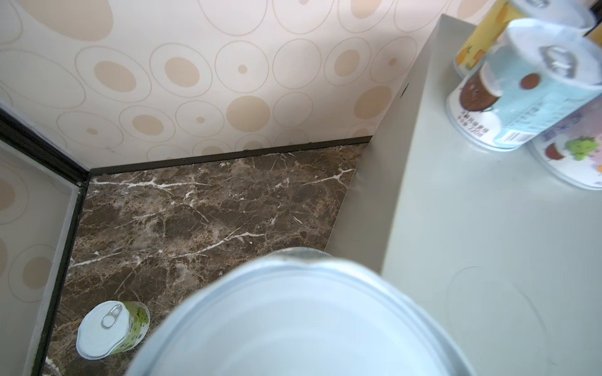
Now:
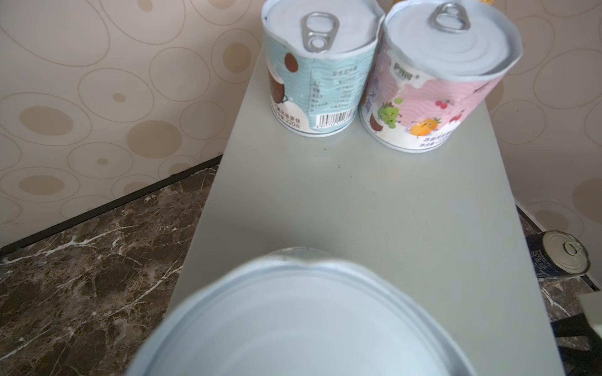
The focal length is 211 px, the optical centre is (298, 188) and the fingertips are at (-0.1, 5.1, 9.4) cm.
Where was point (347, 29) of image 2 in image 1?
[583, 67]
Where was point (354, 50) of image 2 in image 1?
[595, 85]
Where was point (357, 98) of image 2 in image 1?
[550, 126]
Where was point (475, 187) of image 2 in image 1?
out of view
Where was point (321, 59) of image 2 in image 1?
[569, 85]
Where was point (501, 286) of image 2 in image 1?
out of view
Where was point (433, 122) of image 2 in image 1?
out of view
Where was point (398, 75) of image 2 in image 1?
out of view
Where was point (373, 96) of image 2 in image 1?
[562, 128]
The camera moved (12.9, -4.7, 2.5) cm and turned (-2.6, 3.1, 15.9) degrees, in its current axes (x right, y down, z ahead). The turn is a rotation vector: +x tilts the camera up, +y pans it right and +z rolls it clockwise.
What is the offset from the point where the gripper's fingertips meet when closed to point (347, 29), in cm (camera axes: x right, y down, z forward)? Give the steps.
Match in image 1: (583, 67)
Lens distortion: small
Corrected for the turn = (583, 67) rotated by (2.6, -3.1, -15.9) degrees = (519, -8)
Parallax in x = 519 − 347 = 172 px
Pixels from centre = 519 − 298 = 221 px
Depth = (focal length × move right − pixels from centre × move ahead) / parallax = (211 × 12.9 − 221 × 2.5) / 172 = (2721.9 − 552.5) / 172 = 2169.4 / 172 = 12.6 cm
Right of the camera ≈ 3.0 cm
Down from the camera ≈ -8.9 cm
Offset = (right, down, depth) − fingertips = (3.0, -8.9, 12.6) − (-0.1, 5.1, 9.4) = (3.1, -14.0, 3.2) cm
Is that point where the fingertips would close? no
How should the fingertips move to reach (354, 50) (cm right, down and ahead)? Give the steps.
Match in image 1: (595, 85)
Lens distortion: small
Corrected for the turn = (595, 85) rotated by (2.6, -3.1, -15.9) degrees = (534, 6)
Parallax in x = 534 − 354 = 180 px
Pixels from centre = 534 − 298 = 236 px
Depth = (focal length × move right − pixels from centre × move ahead) / parallax = (211 × 12.9 − 236 × 2.5) / 180 = (2721.9 − 590) / 180 = 2131.9 / 180 = 11.8 cm
Right of the camera ≈ 3.1 cm
Down from the camera ≈ -7.2 cm
Offset = (right, down, depth) − fingertips = (3.1, -7.2, 11.8) − (-0.1, 5.1, 9.4) = (3.2, -12.3, 2.4) cm
Is that point where the fingertips would close? no
